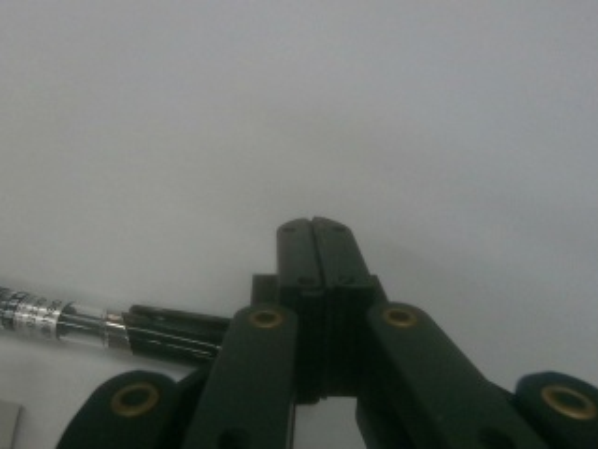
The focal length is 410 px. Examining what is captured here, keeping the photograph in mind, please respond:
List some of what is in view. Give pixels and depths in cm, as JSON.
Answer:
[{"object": "pen", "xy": [36, 311], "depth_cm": 11.8}]

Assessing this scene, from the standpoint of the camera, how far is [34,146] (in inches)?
5.97

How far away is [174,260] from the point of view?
13.5 cm

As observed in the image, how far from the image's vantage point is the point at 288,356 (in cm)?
6.2

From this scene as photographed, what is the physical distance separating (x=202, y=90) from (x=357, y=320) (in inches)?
5.11

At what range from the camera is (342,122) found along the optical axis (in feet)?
0.55

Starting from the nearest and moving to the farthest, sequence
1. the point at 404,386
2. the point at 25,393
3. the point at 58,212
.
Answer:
the point at 404,386
the point at 25,393
the point at 58,212

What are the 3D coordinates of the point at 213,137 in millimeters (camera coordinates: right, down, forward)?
(-34, -35, 159)

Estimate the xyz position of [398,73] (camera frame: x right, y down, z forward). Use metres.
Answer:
(0.044, -0.066, 0.181)

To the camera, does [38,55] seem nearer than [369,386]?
No

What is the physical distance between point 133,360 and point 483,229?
125 mm

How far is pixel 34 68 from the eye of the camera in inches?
6.71

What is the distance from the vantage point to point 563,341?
0.13 meters

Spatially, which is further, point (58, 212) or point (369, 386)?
point (58, 212)

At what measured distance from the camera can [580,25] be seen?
0.20 m

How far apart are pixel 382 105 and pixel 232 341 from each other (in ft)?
0.44

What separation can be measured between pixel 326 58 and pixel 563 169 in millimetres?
107

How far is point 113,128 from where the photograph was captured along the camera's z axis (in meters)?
0.16
